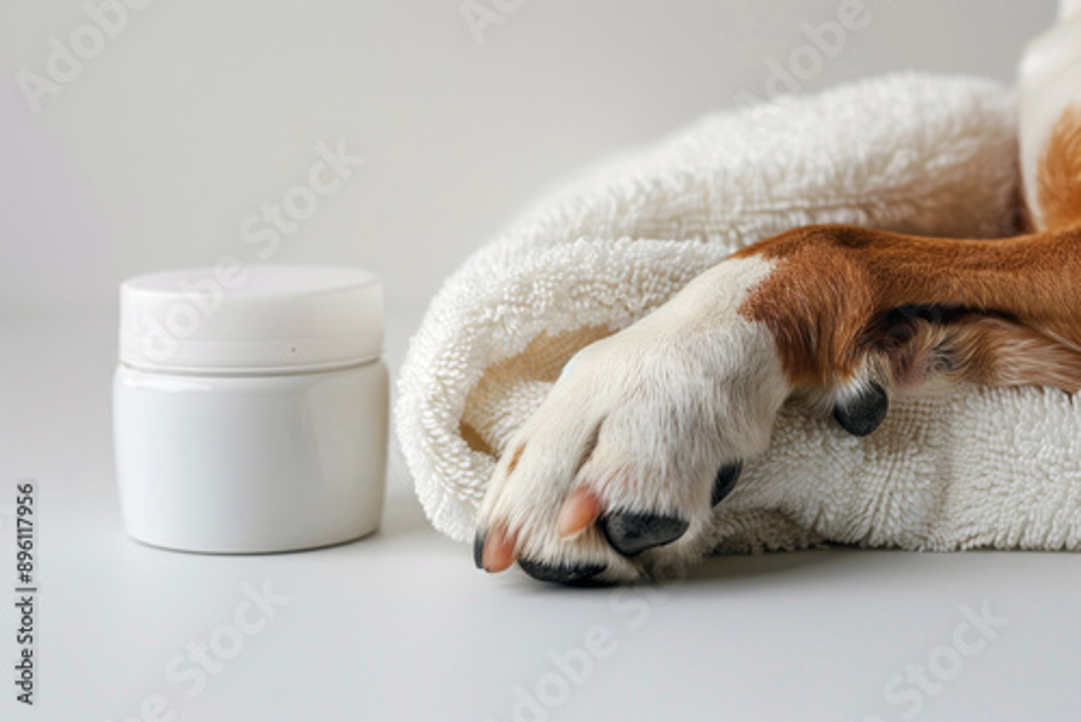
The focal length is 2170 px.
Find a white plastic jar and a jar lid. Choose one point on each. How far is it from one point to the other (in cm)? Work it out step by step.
White plastic jar: pixel (251, 407), depth ≈ 51.8 cm
Jar lid: pixel (251, 318), depth ≈ 51.5 cm
Offset in the image plane ≈ 2.1 cm
Depth offset = 51.8 − 51.5 = 0.3 cm
Distance = √(offset in the image plane² + depth offset²) = √(2.1² + 0.3²) = 2.1 cm
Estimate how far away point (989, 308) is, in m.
0.503
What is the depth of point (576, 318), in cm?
53.4
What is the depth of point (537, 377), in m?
0.539
